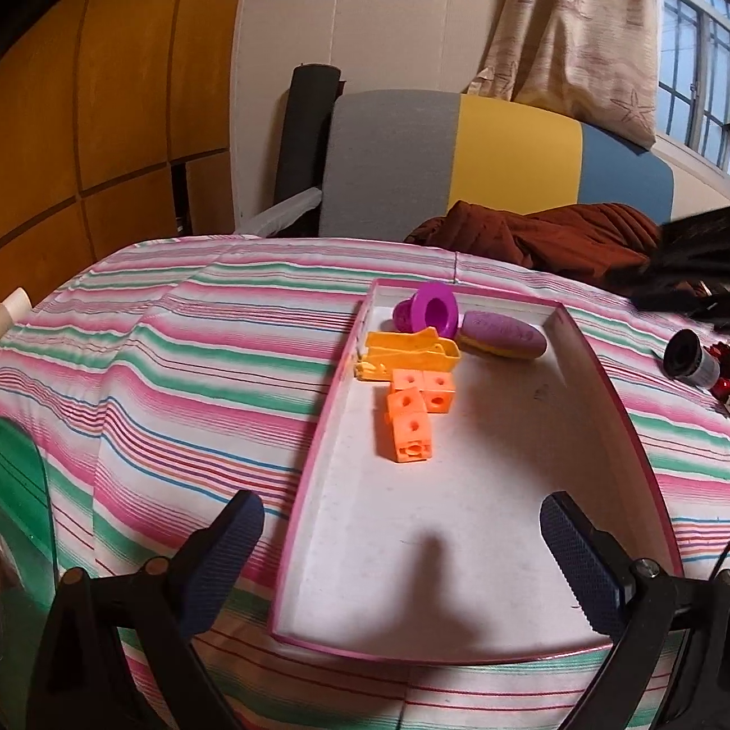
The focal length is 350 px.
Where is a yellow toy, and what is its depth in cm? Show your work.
Position in the image: (410, 351)
Edges: (359, 358), (459, 350)
Apparent span = √((459 − 359)² + (358 − 350)²) = 100 px
Real span ≈ 7.4 cm
Distance from the camera = focal length × real span ÷ apparent span = 350 × 7.4 ÷ 100 = 25.9 cm
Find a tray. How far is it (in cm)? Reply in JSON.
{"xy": [601, 382], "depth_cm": 22.7}
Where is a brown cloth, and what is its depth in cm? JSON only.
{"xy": [545, 236], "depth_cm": 48.1}
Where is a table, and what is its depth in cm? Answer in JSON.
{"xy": [180, 359], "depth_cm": 26.4}
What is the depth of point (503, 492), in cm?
18.3
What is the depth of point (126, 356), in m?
0.237
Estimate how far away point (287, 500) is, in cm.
17.5
